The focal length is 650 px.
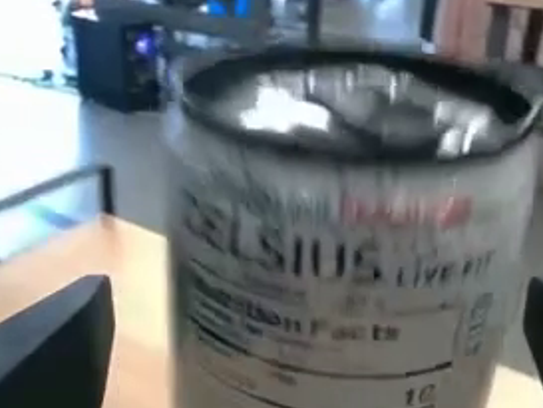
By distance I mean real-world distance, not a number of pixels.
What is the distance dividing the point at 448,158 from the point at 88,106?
395.2 cm

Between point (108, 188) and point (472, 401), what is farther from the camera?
point (108, 188)

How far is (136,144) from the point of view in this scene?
3.269 m

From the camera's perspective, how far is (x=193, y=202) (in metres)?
0.092

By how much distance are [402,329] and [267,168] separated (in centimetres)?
3.0

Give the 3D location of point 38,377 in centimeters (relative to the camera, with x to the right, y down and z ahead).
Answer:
(-2.8, 2.1, 7.8)

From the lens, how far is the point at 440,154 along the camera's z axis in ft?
0.272

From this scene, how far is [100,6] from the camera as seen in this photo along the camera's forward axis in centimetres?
356.3

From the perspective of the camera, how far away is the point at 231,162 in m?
0.086

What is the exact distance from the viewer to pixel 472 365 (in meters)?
0.100

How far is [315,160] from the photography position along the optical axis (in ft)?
0.267

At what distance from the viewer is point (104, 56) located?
11.719 feet

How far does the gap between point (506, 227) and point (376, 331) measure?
2.4 cm

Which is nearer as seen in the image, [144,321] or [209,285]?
[209,285]

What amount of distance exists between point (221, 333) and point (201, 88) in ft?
0.125

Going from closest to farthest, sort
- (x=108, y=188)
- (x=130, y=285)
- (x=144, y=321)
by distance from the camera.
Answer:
(x=144, y=321), (x=130, y=285), (x=108, y=188)

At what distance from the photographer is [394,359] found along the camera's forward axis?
0.302 ft

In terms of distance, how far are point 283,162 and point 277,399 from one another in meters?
0.037

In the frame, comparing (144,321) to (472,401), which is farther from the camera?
(144,321)

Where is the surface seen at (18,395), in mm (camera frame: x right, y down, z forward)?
(-29, 22, 74)

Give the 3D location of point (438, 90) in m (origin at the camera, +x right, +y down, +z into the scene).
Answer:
(0.028, -0.019, 0.108)

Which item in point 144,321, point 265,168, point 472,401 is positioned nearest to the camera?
point 265,168
